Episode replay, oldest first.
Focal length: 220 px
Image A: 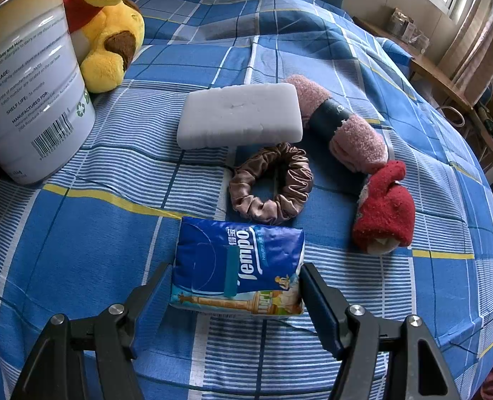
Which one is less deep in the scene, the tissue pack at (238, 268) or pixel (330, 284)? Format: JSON {"answer": "tissue pack at (238, 268)"}
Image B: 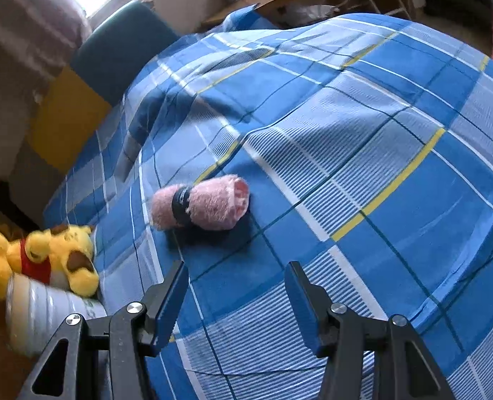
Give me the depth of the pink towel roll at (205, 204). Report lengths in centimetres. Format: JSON {"answer_cm": 20.1}
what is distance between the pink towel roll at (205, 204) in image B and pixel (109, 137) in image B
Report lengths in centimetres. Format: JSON {"answer_cm": 58.6}
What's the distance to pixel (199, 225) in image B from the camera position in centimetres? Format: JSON {"answer_cm": 21.3}
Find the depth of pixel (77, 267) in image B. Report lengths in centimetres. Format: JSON {"answer_cm": 25.8}
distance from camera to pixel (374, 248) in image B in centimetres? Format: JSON {"answer_cm": 14.3}
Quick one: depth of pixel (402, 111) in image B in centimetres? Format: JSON {"answer_cm": 17.3}
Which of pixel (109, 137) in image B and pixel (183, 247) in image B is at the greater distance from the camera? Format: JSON {"answer": "pixel (109, 137) in image B"}
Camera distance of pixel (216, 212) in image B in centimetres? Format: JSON {"answer_cm": 19.7}
